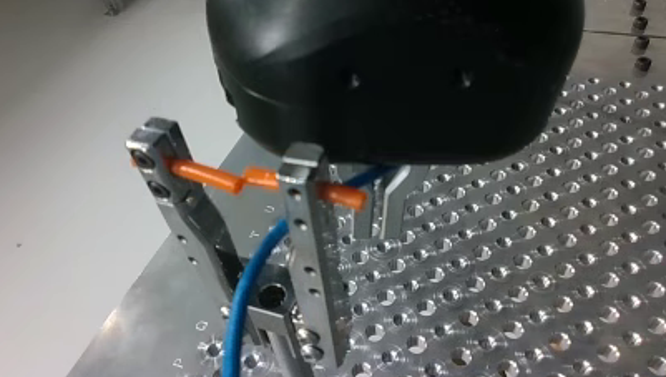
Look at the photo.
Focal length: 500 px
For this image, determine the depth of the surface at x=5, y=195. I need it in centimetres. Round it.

148 centimetres

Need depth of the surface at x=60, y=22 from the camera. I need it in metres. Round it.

2.14 metres

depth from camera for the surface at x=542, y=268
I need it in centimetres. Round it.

26 centimetres

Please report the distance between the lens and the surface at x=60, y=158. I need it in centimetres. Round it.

155 centimetres

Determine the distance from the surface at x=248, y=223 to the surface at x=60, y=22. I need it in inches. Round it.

89 inches

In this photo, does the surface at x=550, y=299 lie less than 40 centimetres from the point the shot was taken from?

Yes

